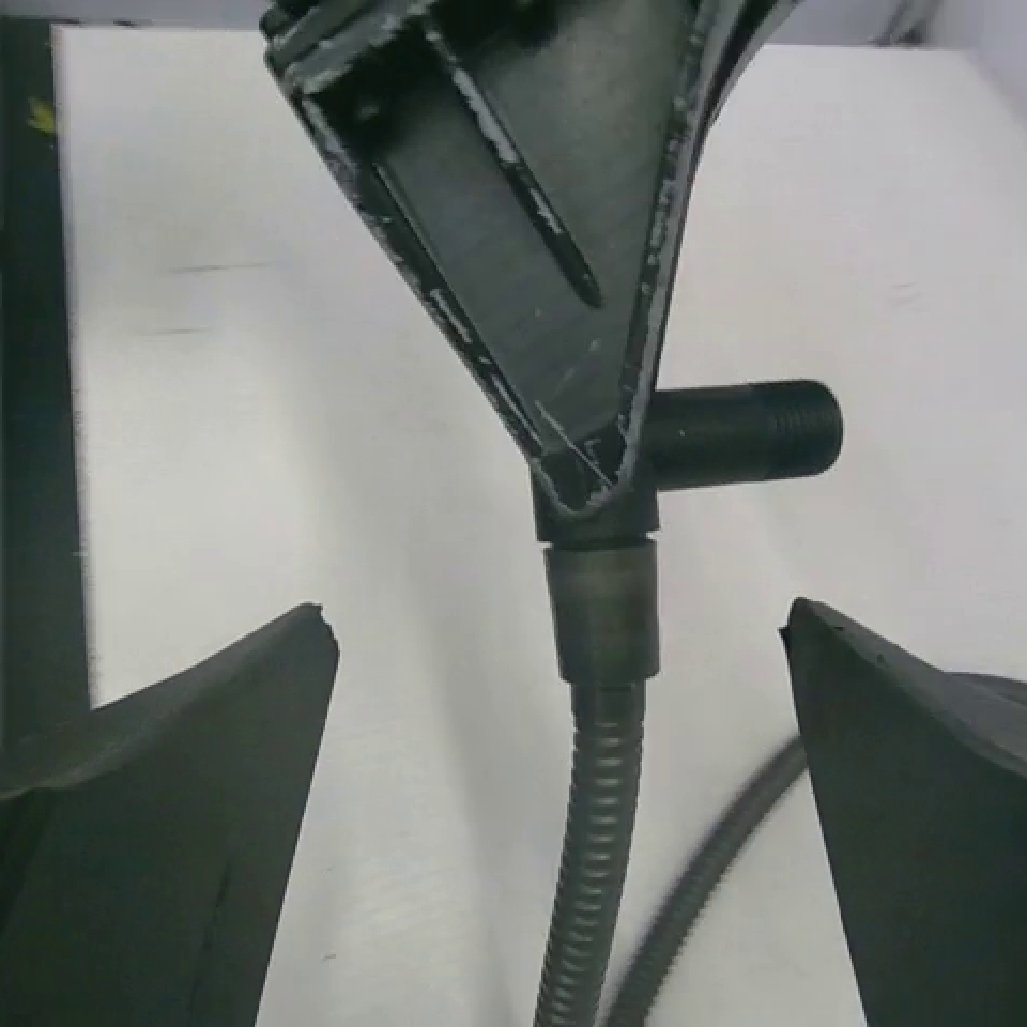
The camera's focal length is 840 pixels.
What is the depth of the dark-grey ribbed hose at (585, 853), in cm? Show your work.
Real span ≈ 1.3 cm
Edge pixels: (563, 851), (628, 859)
Span in the image = √((628 - 563)² + (859 - 851)²) = 65 px
Distance = focal length × real span / span in the image = 840 × 1.3 / 65 = 16.8 cm
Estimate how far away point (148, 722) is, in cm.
9.2
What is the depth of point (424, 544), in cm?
37.2
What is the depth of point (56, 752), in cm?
8.4
